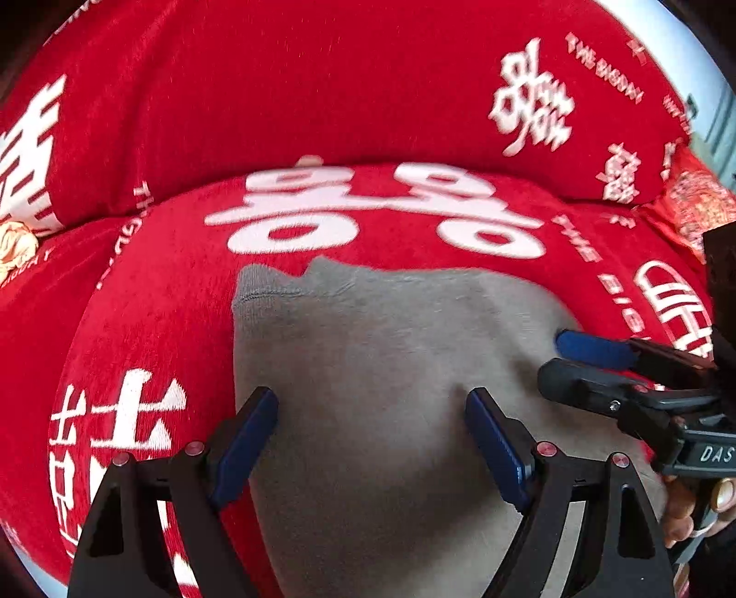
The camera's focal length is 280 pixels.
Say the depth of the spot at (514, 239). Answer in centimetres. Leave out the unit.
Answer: 27.1
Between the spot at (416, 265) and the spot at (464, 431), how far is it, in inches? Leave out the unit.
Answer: 5.7
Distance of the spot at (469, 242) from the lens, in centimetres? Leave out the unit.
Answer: 25.5
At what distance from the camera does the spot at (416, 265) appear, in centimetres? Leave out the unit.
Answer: 22.7
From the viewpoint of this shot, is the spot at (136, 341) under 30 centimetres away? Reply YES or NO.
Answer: YES
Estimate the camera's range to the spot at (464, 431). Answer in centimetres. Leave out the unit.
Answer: 11.4
